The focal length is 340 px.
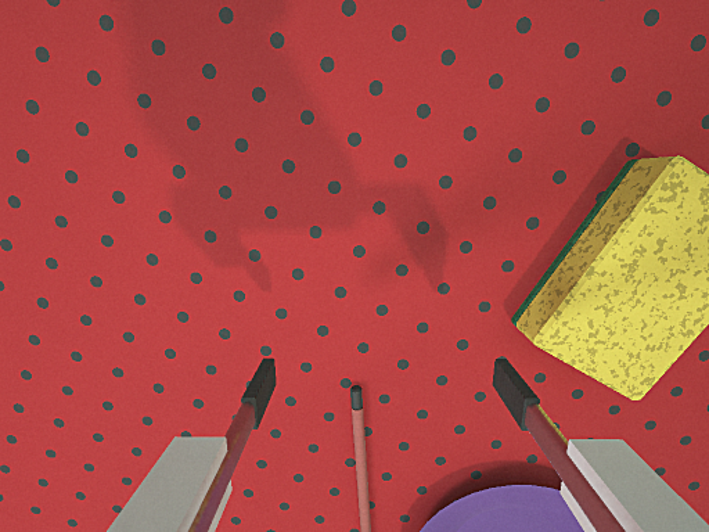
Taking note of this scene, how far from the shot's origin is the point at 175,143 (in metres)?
0.192

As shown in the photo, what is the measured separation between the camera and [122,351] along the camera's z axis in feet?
0.736

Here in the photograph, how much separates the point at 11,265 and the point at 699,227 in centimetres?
38.1

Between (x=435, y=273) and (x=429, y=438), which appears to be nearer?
(x=435, y=273)

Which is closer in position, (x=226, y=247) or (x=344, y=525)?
(x=226, y=247)

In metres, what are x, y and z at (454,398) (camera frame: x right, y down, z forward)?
(0.066, 0.088, 0.227)

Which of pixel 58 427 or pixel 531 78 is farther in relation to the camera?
pixel 58 427

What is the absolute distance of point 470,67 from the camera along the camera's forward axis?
0.179 m

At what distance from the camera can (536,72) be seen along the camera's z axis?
0.179 m

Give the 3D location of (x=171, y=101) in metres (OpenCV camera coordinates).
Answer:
(-0.100, -0.089, 0.186)

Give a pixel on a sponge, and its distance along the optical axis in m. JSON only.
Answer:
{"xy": [629, 279], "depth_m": 0.172}

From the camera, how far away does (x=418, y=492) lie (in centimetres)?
24.7

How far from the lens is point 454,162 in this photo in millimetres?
191

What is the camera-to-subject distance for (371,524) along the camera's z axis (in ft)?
0.835

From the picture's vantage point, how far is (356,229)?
0.201 metres

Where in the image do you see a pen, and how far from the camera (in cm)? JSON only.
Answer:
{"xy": [360, 457], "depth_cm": 23.1}

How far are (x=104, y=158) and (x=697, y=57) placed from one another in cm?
32.1

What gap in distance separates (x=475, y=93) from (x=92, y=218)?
0.230 meters

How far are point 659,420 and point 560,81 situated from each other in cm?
22.6
